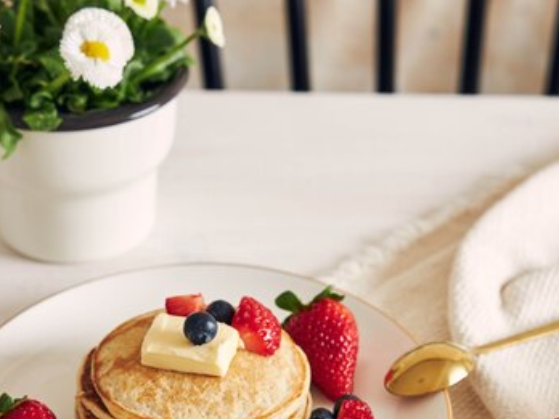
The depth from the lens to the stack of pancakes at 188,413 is 86 cm.
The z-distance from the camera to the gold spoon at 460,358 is 93 cm.
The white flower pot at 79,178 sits 99 cm from the camera.
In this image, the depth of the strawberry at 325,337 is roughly 92 cm.
